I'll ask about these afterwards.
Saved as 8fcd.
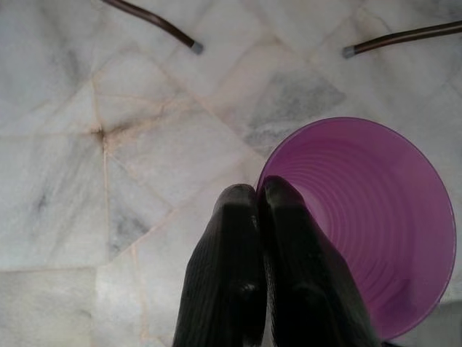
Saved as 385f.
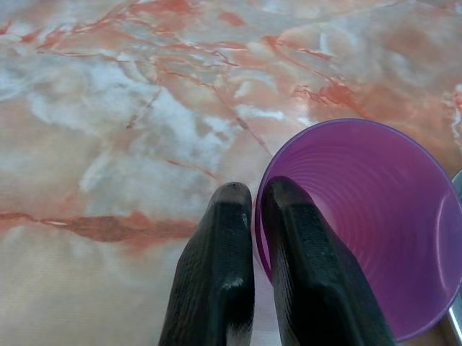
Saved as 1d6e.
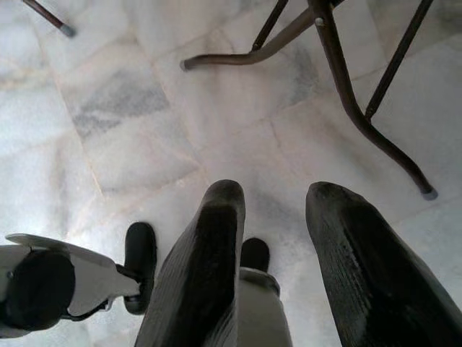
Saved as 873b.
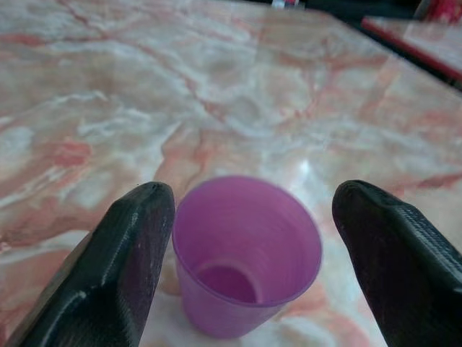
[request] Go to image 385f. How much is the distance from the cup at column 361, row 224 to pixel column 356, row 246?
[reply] 0.012 m.
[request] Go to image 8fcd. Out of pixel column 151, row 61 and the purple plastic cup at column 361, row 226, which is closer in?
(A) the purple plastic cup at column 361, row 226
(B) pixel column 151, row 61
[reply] (A)
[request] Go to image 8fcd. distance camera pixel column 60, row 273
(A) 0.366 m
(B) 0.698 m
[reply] (B)
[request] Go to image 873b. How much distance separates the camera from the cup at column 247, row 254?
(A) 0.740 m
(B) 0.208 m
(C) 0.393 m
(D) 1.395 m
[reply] (B)
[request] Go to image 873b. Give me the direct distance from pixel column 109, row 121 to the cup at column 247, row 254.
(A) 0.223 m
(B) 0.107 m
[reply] (A)
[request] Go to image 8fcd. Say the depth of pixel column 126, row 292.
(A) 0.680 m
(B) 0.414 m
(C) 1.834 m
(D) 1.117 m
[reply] (A)
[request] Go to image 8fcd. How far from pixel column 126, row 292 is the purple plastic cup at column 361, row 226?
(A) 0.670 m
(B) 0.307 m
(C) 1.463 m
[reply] (A)
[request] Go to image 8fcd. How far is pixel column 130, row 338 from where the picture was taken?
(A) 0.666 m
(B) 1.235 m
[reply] (A)
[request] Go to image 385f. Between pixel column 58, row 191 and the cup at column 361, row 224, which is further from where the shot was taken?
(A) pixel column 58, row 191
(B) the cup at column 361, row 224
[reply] (A)
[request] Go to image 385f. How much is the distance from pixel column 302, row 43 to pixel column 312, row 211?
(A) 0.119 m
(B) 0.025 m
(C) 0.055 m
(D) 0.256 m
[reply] (D)
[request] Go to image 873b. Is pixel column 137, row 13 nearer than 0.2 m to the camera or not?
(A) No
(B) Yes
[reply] (A)
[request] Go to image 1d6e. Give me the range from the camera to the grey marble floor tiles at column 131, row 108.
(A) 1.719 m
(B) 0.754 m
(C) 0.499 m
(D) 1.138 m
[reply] (B)
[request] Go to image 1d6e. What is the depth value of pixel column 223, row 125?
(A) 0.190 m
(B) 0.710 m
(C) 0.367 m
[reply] (B)
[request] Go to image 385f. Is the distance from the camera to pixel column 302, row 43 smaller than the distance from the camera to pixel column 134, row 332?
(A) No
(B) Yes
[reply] (A)
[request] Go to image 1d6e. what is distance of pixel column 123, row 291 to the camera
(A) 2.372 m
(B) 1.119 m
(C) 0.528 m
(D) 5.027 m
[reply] (C)
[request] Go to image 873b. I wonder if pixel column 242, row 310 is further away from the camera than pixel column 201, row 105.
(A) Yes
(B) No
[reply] (B)
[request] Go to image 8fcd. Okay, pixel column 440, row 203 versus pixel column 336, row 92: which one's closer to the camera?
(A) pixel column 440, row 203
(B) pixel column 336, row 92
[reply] (A)
